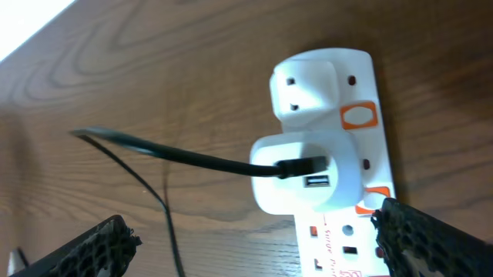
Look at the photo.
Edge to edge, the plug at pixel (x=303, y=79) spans 47 mm.
